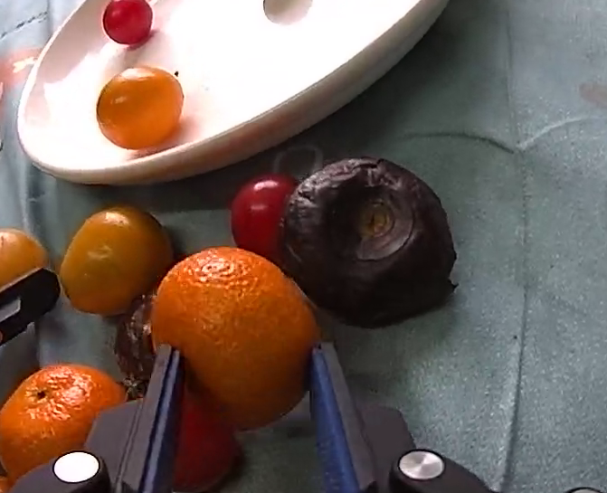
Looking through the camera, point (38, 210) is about 25.2 cm away.
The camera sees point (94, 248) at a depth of 17.9 cm.
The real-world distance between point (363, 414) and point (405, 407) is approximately 4.4 cm.
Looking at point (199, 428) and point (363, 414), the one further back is point (199, 428).
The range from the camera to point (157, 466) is 8.1 cm.
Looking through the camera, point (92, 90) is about 29.4 cm away.
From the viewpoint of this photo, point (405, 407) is 13.5 cm away.
